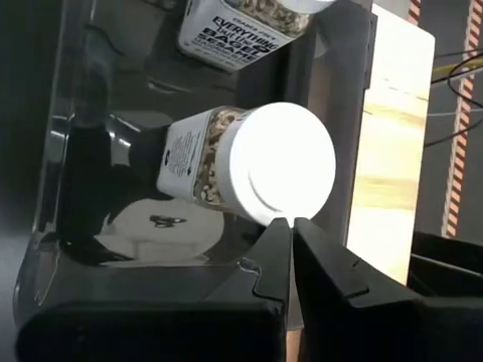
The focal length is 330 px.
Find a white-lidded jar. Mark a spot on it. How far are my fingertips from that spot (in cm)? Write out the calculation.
Where the fingertips would meet: at (298, 235), depth ≈ 10.9 cm
White-lidded jar: at (260, 151), depth ≈ 11.8 cm
Forward = object depth - fingertip depth = 11.8 - 10.9 = 0.9 cm
Right of the fingertips ≈ -1.3 cm
Down from the fingertips ≈ -2.9 cm
Total distance = sqrt(forward^2 + right^2 + down^2) = sqrt(0.9^2 + (-1.3)^2 + (-2.9)^2) = 3.3 cm
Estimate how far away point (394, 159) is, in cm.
32.1
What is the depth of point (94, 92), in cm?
18.3
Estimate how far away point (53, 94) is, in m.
0.174
